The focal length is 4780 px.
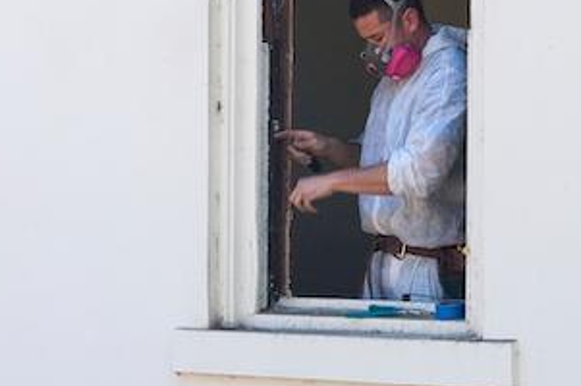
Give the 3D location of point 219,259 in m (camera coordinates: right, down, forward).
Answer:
(-0.21, 0.20, 14.08)

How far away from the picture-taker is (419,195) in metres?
13.7

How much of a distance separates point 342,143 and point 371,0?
453 mm

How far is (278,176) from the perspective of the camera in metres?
14.4

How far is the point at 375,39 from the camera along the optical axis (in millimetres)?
14407

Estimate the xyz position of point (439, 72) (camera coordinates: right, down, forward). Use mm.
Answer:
(430, -349, 13843)

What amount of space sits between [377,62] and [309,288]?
7.76 feet

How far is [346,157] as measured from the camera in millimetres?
14520

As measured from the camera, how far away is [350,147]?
14.6 m

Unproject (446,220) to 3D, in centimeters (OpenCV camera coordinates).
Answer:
(45, 8, 1387)

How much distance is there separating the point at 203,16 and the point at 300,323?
959 millimetres

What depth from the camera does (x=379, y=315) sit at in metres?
13.7

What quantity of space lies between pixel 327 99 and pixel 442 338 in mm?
6279

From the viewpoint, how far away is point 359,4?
14.3m

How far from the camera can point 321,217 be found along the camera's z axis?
1856cm

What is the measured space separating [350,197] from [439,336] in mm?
5040

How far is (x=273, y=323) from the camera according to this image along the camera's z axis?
45.7 ft
